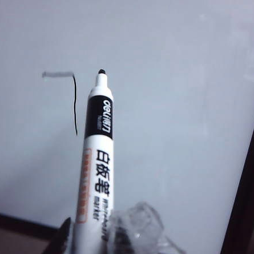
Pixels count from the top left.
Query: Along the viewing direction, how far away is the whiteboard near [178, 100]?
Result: 41.0 centimeters.
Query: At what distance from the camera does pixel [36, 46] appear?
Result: 42.9 centimeters.
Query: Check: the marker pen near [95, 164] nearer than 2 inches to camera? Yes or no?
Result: No.
